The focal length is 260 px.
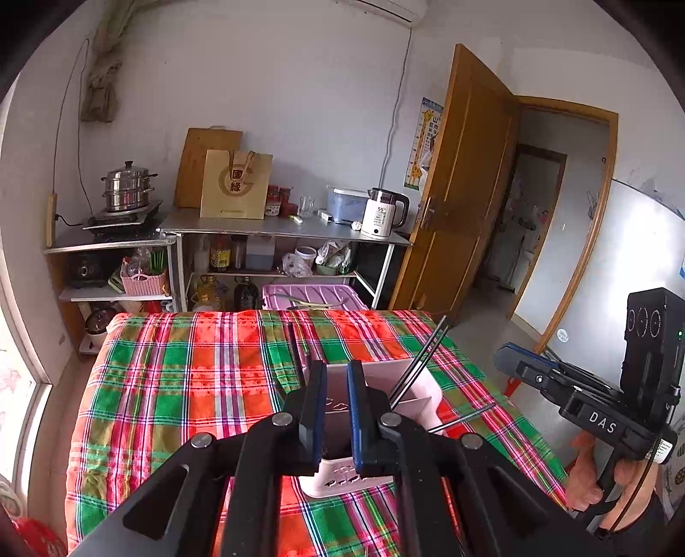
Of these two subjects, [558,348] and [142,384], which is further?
[558,348]

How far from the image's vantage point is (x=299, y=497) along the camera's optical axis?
24.5cm

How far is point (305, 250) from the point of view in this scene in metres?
1.575

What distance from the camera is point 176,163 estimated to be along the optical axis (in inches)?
42.09

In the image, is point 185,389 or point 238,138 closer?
point 185,389

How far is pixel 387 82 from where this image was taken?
1.201 metres

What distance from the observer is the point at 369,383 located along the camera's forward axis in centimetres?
30.1

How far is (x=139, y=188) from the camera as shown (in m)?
0.844

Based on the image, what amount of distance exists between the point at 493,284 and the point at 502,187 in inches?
86.47

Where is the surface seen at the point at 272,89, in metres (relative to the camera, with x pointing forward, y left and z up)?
(1.055, 0.364, 1.144)

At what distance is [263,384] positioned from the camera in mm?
392

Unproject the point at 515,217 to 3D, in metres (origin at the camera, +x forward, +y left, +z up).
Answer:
(2.996, -2.501, 1.166)

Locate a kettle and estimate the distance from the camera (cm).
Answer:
(381, 212), 118.8 cm

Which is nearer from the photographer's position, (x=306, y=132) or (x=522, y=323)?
(x=306, y=132)

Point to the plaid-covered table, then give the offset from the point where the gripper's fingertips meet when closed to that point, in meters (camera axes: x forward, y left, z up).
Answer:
[192,385], offset (0.219, 0.229, -0.099)

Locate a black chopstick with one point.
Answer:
(293,347)

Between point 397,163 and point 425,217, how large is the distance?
531 millimetres

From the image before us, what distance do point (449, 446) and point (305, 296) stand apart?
4.499 ft

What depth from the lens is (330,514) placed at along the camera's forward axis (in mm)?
232

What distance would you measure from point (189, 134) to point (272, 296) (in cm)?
101.0

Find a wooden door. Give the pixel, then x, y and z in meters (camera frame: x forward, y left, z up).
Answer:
(466, 205), at (1.404, -0.779, 0.575)

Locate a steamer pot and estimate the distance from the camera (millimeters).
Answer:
(128, 186), 796 millimeters

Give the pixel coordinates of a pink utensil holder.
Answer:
(416, 388)
